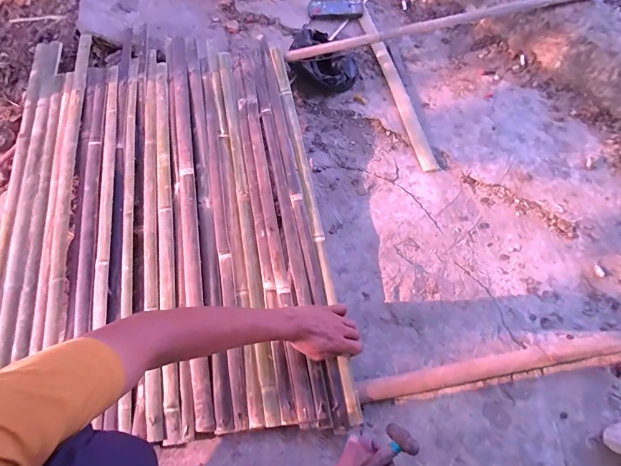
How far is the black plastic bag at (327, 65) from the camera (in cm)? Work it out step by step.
Edge pixels: (293, 38), (354, 82)
True size ≈ 20.9 cm
Size in the image = √((354 - 293)² + (82 - 38)²) = 75 px
Focal length ≈ 350 px
Distance = focal length × true size / size in the image = 350 × 20.9 / 75 = 97.5 cm
